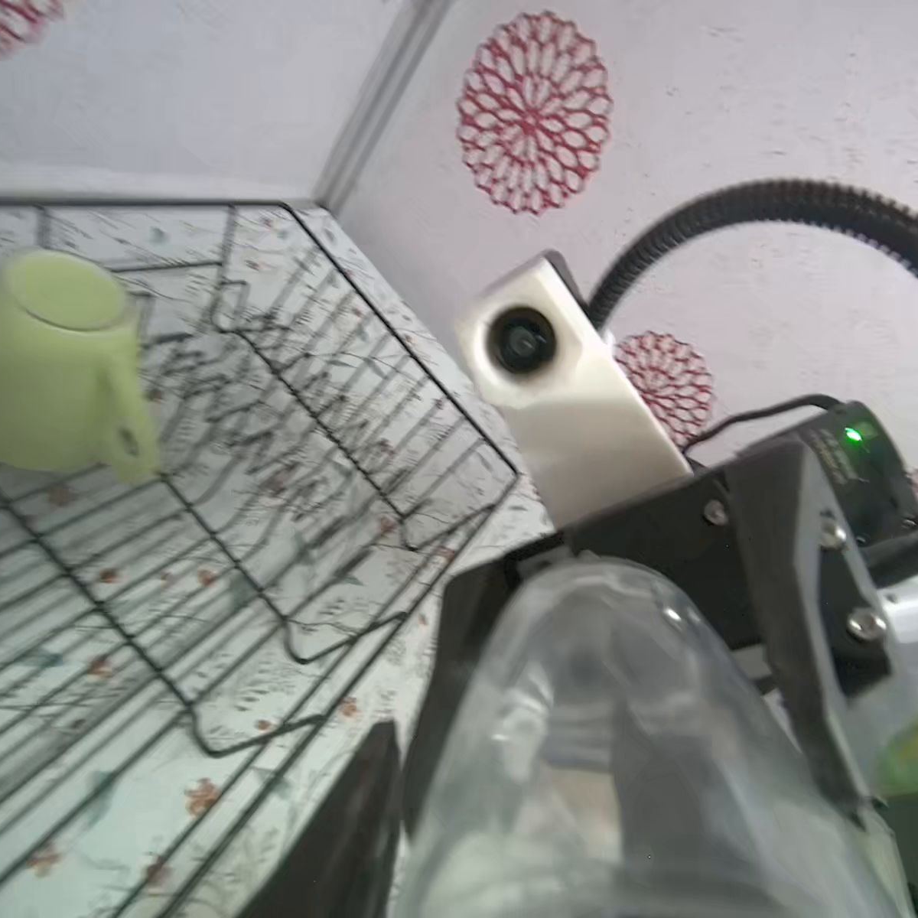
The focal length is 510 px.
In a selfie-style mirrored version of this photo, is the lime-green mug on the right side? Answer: yes
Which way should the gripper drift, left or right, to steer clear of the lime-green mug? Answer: right
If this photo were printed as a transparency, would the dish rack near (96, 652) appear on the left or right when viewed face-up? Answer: left
